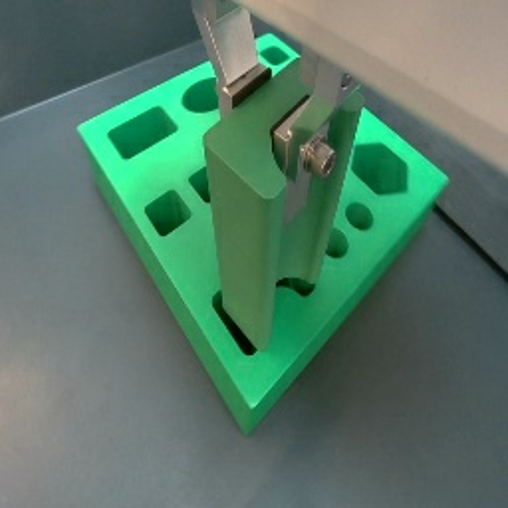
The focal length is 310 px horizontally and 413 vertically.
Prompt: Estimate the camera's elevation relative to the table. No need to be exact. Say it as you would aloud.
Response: two hundred twenty-one millimetres

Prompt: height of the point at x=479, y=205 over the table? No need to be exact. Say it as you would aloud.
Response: twenty-five millimetres

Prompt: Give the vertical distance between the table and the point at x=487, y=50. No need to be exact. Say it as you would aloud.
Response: one hundred ninety-five millimetres

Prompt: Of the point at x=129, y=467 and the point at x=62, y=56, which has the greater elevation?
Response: the point at x=62, y=56

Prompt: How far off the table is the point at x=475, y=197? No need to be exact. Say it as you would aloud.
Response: twenty-seven millimetres

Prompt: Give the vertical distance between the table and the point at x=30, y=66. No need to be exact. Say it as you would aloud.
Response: twenty-eight millimetres

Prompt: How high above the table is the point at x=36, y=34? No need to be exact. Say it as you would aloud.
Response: forty-eight millimetres

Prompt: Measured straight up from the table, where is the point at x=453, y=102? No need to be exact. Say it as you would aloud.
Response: one hundred eighty-eight millimetres

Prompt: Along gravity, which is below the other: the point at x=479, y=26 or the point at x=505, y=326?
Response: the point at x=505, y=326

